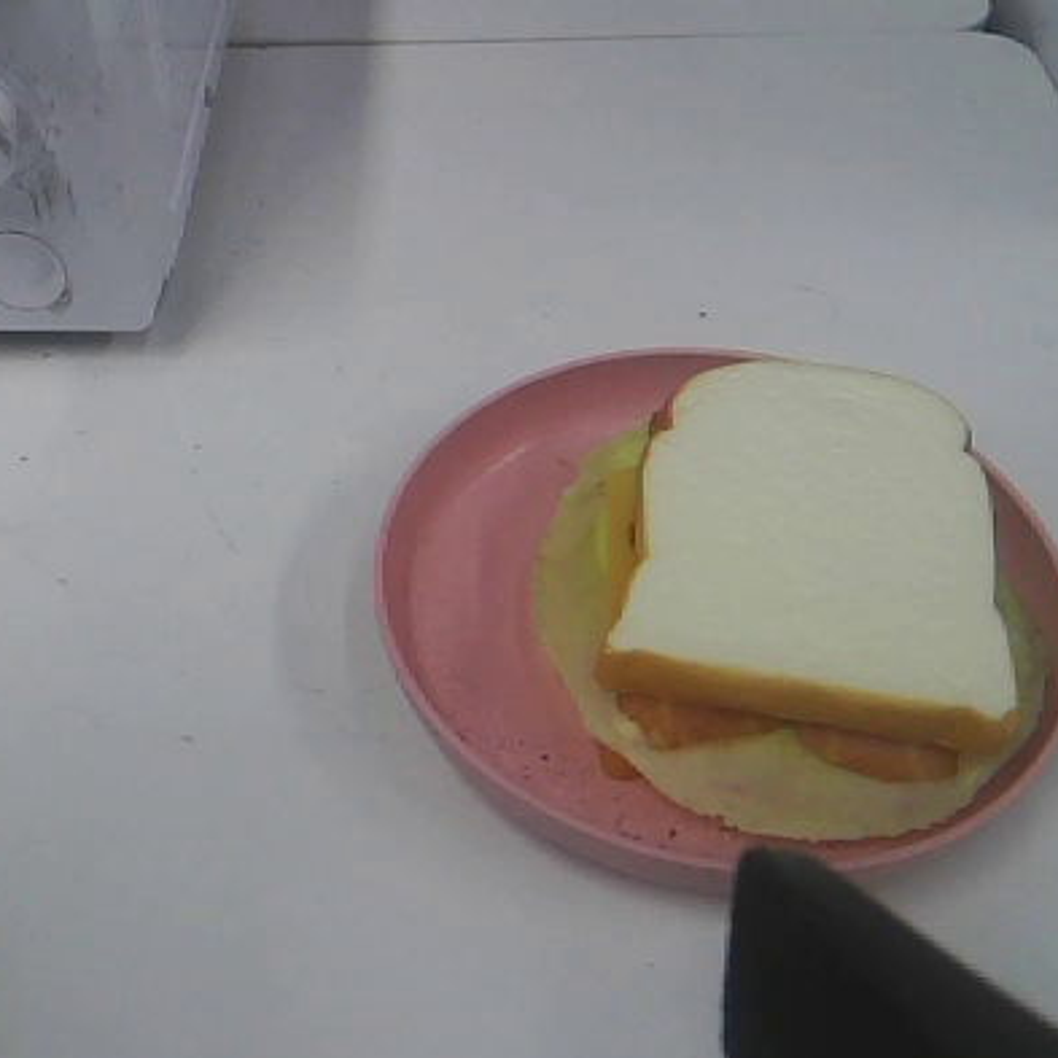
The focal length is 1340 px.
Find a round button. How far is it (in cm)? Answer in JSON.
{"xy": [20, 270], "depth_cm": 50.5}
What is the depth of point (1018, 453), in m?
0.489
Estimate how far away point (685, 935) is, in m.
0.376
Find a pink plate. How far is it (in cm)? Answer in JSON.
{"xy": [475, 504], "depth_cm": 46.6}
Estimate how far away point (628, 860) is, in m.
0.368
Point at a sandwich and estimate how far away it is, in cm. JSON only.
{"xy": [787, 633], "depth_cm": 37.4}
